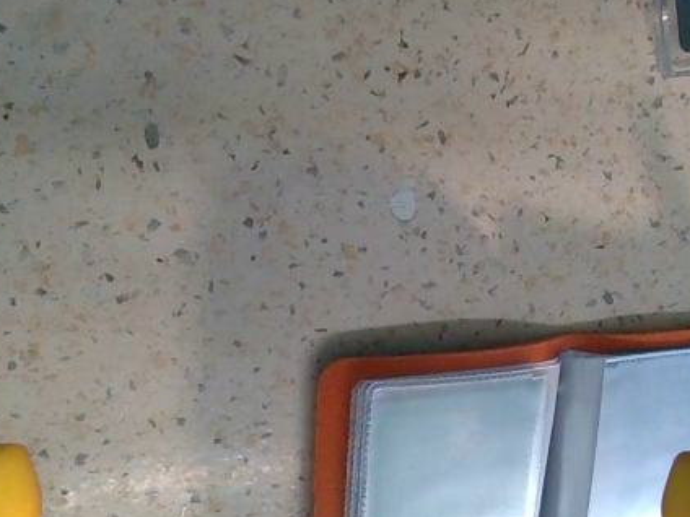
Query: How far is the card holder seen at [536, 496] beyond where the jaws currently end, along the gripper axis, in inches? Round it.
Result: About 2in
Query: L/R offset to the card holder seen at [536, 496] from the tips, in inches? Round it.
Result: Right by 2in
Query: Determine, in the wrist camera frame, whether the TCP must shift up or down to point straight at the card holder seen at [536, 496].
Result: Down
